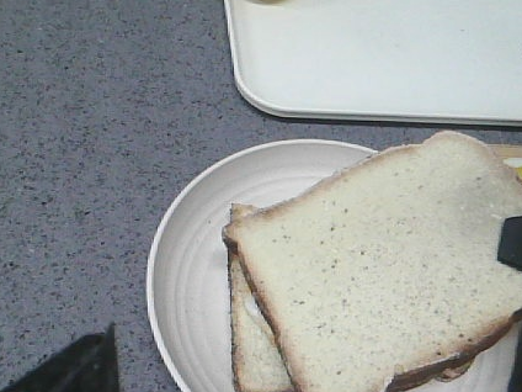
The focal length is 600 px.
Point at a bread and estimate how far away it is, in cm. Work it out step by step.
Location: (381, 286)
Edge pixels: (355, 167), (449, 368)
Size in pixels = sqrt((449 - 355)**2 + (368 - 167)**2) = 222 px
Real size ~ 10.8 cm
Depth = focal length * real size / size in pixels = 600 * 10.8 / 222 = 29.2 cm
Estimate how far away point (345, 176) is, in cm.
30.7
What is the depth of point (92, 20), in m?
0.421
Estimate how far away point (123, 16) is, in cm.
43.0
